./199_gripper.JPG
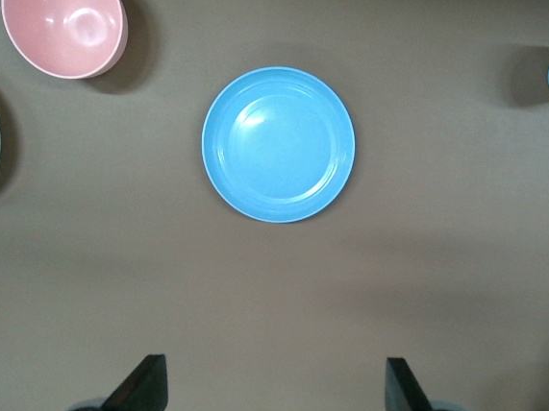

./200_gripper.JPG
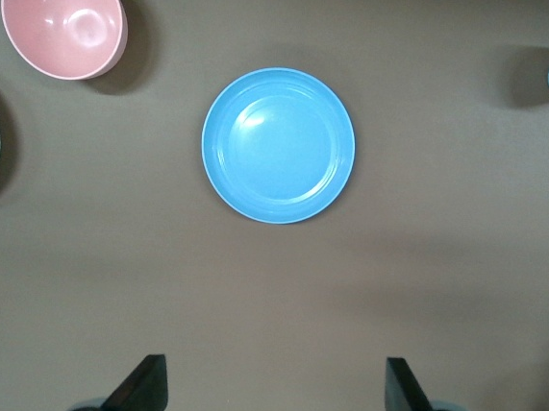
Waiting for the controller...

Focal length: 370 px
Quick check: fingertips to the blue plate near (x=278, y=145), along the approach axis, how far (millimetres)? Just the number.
352

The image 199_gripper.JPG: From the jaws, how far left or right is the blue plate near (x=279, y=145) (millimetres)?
left: 19

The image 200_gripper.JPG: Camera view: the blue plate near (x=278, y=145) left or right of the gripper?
left

